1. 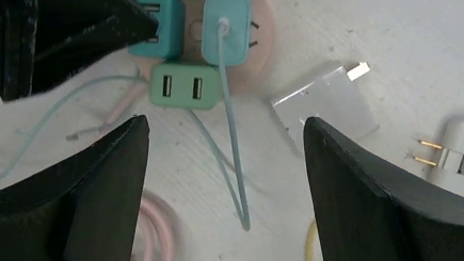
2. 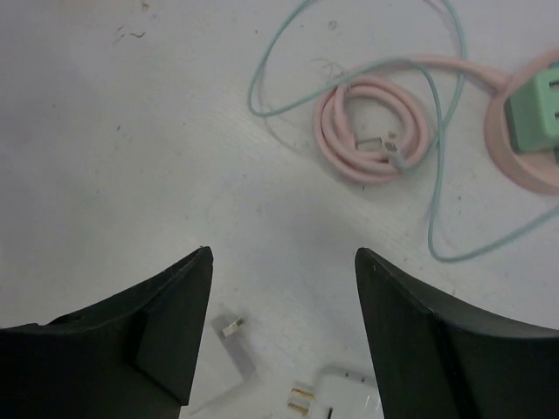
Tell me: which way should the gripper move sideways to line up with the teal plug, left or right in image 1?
left
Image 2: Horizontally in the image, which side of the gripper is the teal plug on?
right
